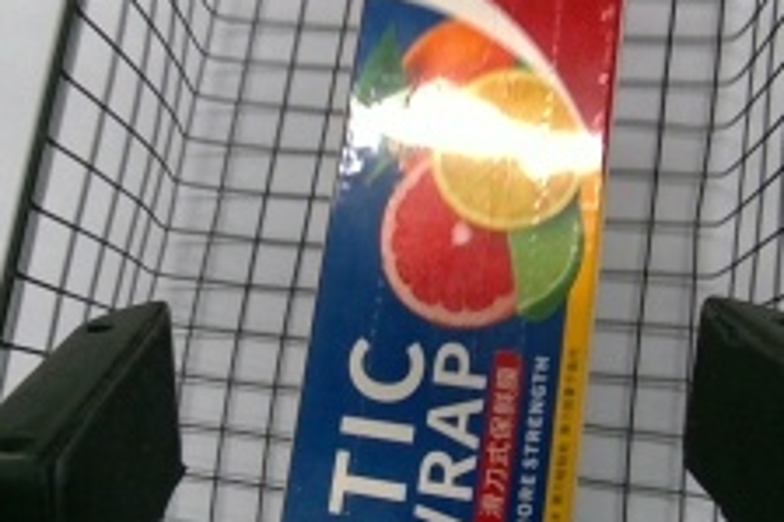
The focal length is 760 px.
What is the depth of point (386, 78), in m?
0.15
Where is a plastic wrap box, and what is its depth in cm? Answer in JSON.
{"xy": [470, 310], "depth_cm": 13.8}
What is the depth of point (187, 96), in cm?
22.3
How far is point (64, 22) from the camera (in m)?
0.14
